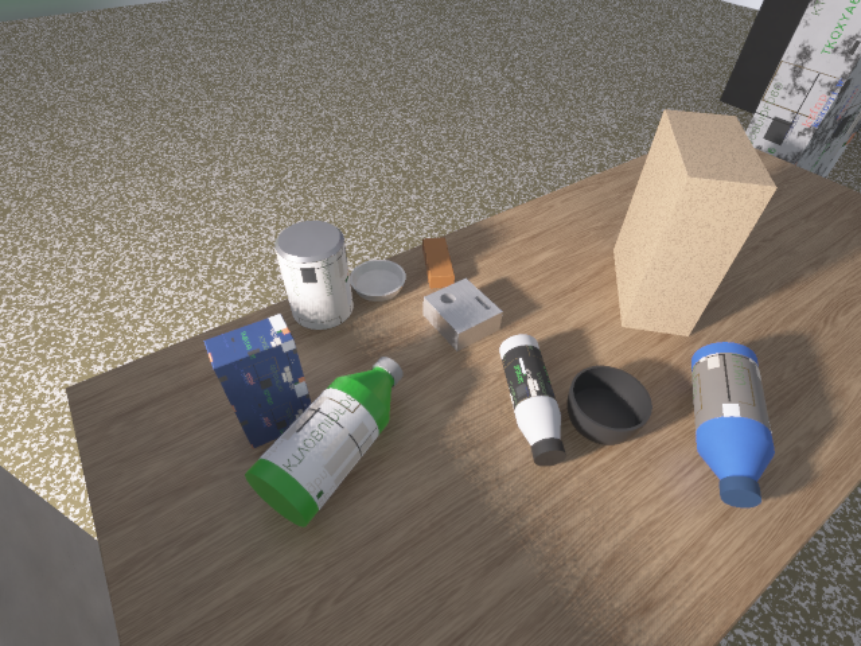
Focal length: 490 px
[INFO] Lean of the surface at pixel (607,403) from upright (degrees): 90°
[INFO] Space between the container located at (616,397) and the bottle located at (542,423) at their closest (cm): 1.3 centimeters
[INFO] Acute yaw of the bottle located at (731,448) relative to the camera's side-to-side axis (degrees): 72°
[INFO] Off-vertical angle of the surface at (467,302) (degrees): 90°
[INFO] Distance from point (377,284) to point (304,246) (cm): 13.9 centimeters
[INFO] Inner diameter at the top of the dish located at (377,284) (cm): 6.5 centimeters
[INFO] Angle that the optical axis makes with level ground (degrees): 46°
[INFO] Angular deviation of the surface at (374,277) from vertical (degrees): 89°
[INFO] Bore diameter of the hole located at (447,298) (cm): 1.8 centimeters
